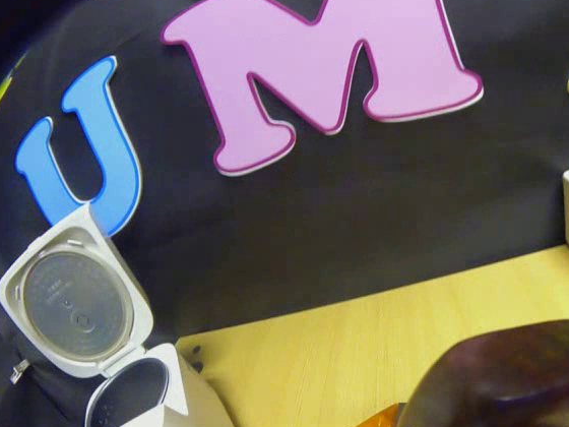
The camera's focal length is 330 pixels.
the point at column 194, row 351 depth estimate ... 65.0 centimetres
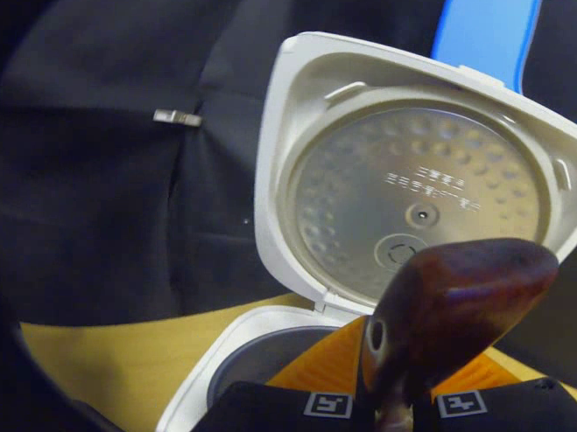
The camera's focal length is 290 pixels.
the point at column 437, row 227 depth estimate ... 16.5 centimetres
